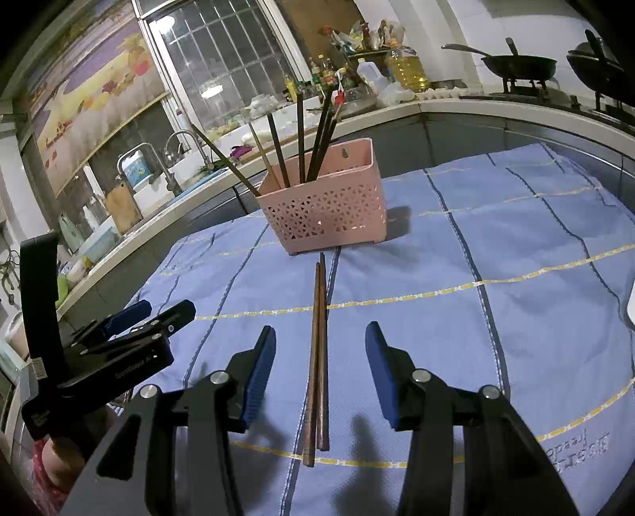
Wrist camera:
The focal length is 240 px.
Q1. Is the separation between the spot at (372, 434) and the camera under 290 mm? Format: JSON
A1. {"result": true}

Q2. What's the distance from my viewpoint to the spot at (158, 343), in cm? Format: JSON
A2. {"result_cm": 11.8}

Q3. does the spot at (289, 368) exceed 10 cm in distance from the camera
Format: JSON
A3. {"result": true}

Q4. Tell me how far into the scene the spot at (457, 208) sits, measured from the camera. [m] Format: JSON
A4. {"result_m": 0.306}

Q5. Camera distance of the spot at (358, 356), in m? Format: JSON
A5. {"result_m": 0.207}

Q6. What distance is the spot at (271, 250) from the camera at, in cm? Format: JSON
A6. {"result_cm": 39.6}

